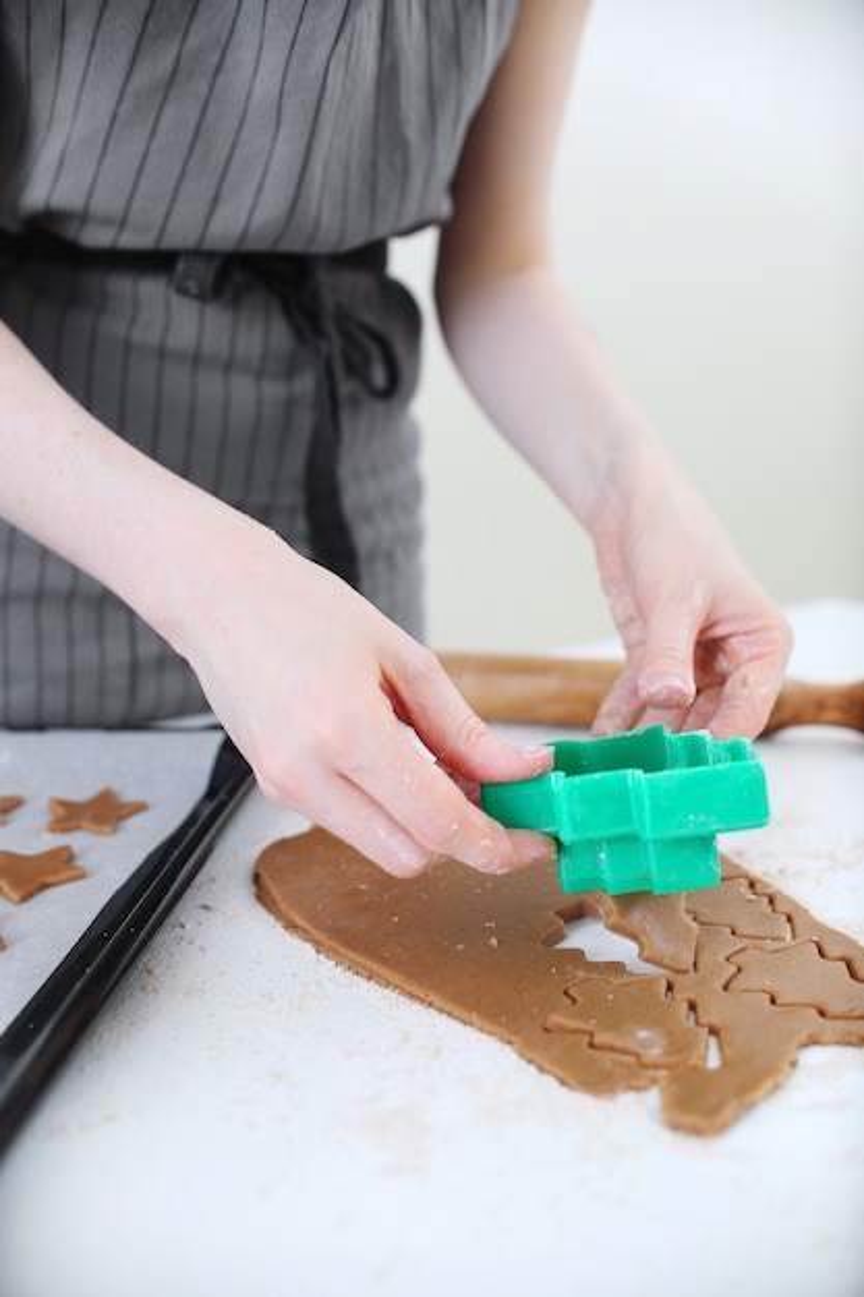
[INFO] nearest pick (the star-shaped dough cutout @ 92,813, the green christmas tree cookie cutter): The green christmas tree cookie cutter
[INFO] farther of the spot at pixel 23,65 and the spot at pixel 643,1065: The spot at pixel 23,65
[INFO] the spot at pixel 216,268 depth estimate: 0.95 meters
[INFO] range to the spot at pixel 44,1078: 0.68 meters
